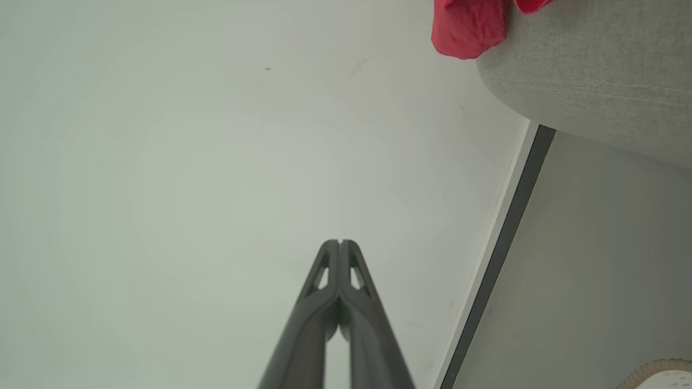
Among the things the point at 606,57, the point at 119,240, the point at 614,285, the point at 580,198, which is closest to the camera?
the point at 606,57

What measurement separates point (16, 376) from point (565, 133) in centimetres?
159.2

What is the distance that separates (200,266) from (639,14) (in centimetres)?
79.3

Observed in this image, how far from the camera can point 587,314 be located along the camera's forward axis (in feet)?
1.702

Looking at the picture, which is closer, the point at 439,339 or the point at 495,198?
the point at 495,198

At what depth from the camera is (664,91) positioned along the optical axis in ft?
0.527

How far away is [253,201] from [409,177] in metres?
0.342

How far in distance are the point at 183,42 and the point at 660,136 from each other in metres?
0.644

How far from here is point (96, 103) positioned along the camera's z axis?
57.1 centimetres

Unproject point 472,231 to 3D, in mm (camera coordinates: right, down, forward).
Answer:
(302, 90, 728)

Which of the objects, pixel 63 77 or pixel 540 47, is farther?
pixel 63 77

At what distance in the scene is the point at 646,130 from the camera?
0.191 meters

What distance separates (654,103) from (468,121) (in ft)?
1.574

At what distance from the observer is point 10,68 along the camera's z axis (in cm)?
53.4

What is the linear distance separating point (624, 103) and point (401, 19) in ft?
1.485

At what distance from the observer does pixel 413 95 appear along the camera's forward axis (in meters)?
0.610

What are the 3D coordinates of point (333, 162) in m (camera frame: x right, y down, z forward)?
(-0.029, -0.065, 0.643)

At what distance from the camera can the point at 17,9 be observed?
50.6 centimetres

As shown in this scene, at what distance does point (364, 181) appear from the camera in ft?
2.175

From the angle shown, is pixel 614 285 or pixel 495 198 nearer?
pixel 614 285

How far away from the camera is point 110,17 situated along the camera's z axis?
527mm

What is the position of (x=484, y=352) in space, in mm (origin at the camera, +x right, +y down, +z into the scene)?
(380, 434, 788)

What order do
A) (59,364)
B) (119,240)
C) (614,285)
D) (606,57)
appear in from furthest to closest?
(59,364), (119,240), (614,285), (606,57)
